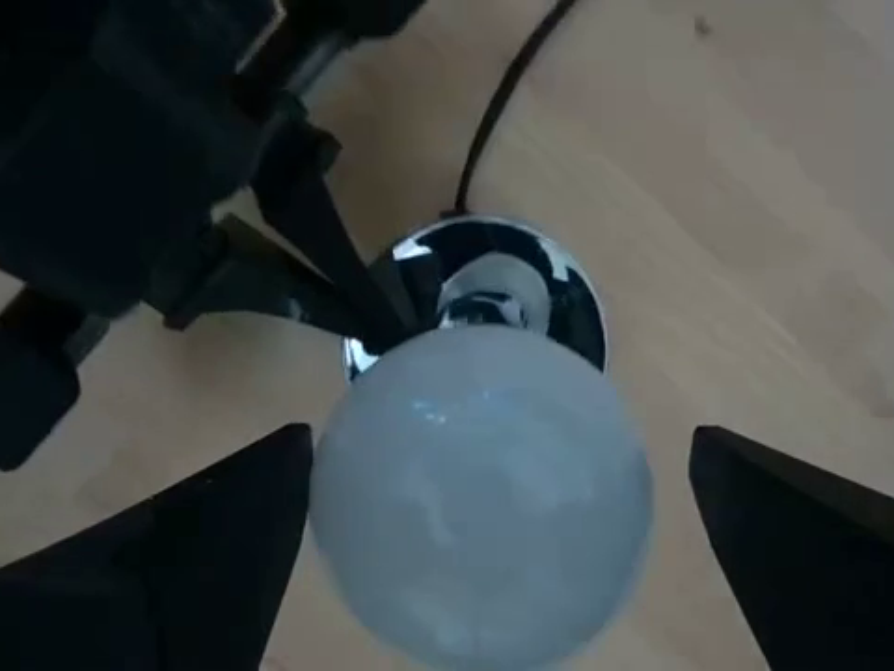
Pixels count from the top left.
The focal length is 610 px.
**Question:** How far do the arm's fingertips sit from the bulb in m?
**Answer:** roughly 0.015m

